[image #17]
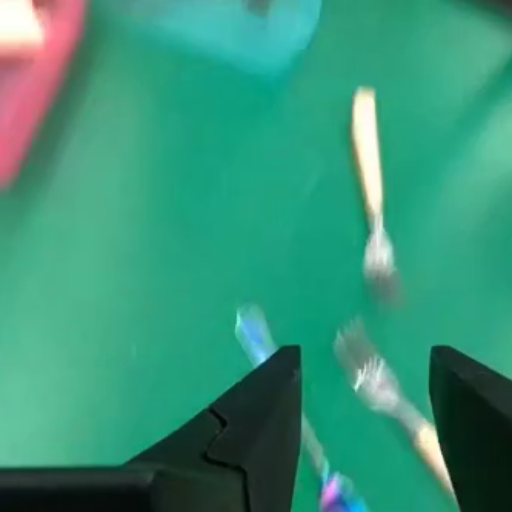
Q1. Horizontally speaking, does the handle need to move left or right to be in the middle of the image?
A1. left

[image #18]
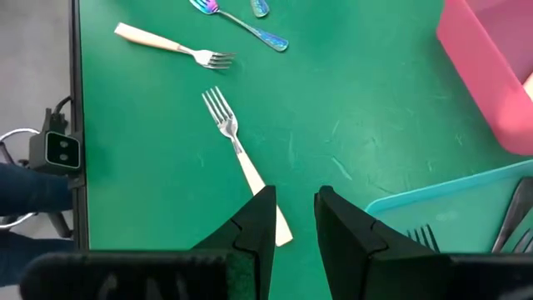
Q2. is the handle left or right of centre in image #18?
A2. left

